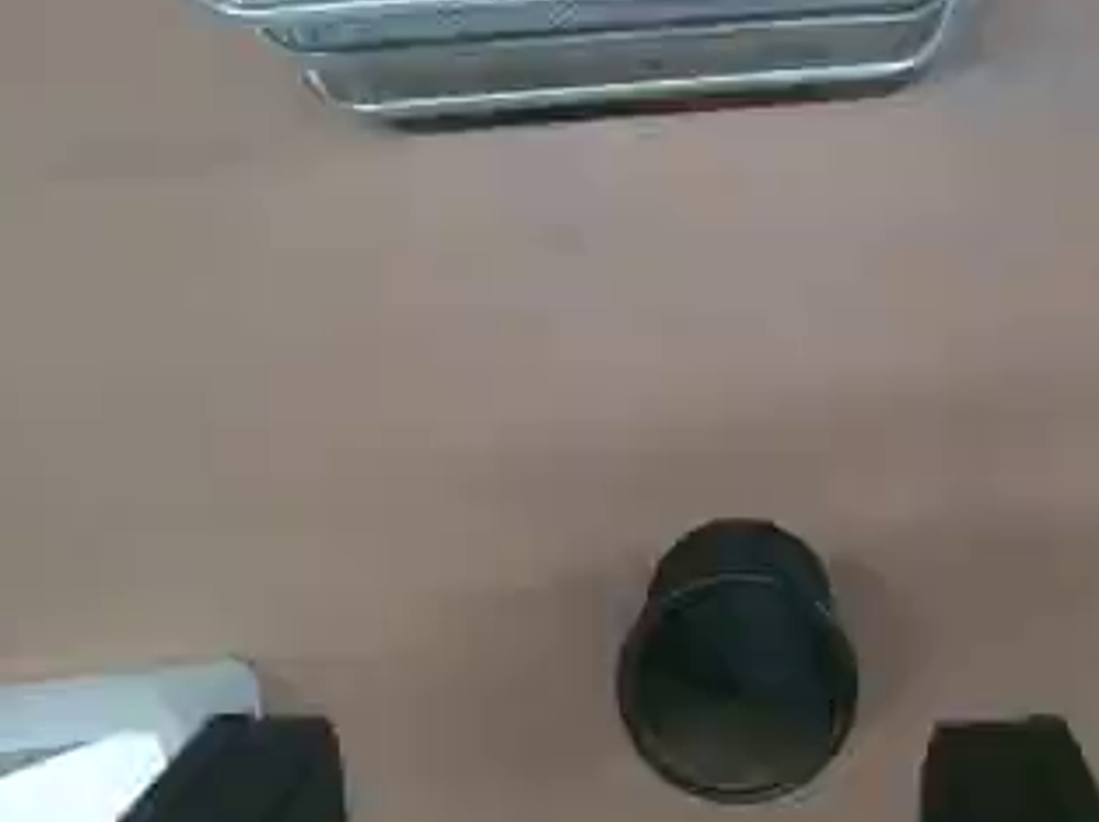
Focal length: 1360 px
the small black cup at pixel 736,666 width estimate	8.6 cm
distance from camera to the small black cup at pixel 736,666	50.0 cm
